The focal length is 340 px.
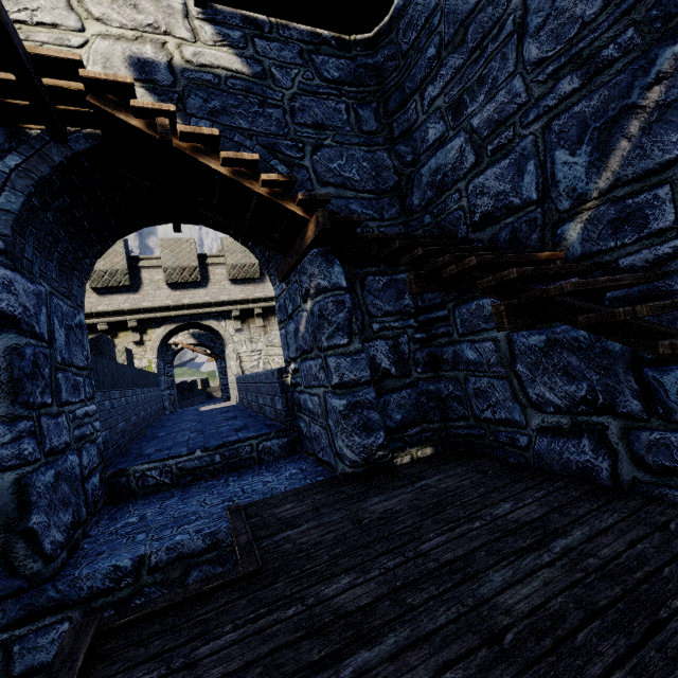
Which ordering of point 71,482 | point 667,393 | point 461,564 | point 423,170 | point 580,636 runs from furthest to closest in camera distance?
point 423,170 → point 71,482 → point 667,393 → point 461,564 → point 580,636

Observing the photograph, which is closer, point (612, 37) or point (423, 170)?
point (612, 37)

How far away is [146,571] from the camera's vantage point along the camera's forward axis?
317 cm

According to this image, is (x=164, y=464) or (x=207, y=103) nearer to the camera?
(x=207, y=103)

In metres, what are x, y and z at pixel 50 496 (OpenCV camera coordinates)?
(-2.60, 1.42, 3.06)

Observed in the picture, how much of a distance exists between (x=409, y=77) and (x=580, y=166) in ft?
9.22

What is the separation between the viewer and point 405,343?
457 centimetres

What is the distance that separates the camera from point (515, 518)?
262 centimetres

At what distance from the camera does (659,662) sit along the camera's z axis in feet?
4.55

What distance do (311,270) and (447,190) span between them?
1.89 metres

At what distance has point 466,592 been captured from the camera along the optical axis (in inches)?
76.7

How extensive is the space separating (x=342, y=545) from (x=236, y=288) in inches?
542

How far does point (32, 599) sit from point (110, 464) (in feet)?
8.43

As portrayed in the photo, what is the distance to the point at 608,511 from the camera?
2.50 meters

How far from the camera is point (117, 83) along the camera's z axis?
9.16 ft

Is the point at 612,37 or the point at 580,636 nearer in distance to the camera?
the point at 580,636

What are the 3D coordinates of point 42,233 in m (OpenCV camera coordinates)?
(-3.07, -1.09, 3.52)

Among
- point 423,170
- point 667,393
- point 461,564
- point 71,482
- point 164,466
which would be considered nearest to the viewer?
point 461,564

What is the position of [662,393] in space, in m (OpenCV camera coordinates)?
(2.34, 0.39, 2.45)

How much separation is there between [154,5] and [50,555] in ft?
18.8

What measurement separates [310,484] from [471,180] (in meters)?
3.98

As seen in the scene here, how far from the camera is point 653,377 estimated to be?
2490 millimetres

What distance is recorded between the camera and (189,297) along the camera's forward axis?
46.9 feet
